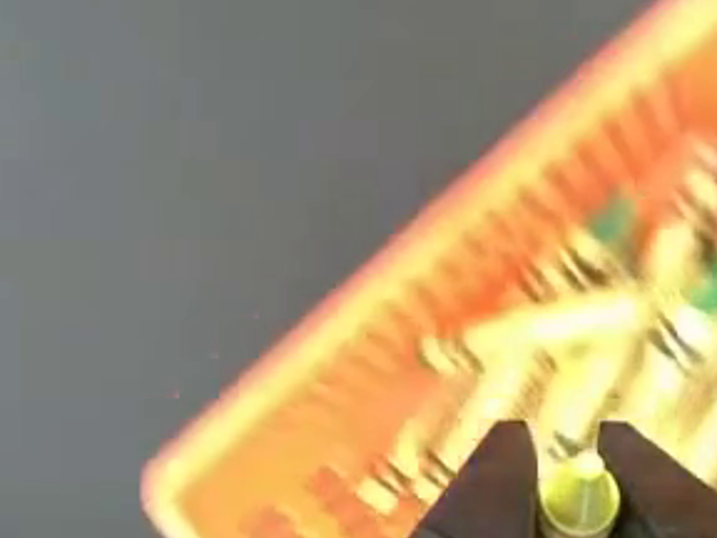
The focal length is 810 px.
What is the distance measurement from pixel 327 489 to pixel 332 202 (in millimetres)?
74

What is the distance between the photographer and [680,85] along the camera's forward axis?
148 mm

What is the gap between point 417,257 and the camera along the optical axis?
15.1cm

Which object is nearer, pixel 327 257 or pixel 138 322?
pixel 327 257

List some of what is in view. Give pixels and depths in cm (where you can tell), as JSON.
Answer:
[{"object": "orange bin", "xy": [700, 277], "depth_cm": 17.3}, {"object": "yellow crayon", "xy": [571, 499]}]

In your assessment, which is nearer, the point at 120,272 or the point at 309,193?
the point at 309,193

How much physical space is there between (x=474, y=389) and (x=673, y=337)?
0.157 feet

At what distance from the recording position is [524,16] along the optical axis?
0.656 ft

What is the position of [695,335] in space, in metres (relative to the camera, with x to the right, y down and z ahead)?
(0.075, 0.014, 0.171)

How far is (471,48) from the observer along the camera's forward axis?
0.205 metres

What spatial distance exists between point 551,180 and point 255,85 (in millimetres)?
103

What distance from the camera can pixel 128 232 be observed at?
24.4 centimetres

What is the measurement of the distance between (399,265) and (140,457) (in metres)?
0.128

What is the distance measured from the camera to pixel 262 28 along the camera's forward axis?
0.226 meters

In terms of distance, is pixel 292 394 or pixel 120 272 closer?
pixel 292 394

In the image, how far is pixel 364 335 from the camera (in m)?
0.164

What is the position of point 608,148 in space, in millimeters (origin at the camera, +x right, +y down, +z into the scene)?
(49, -24, 154)

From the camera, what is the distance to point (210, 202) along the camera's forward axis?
23.3 cm
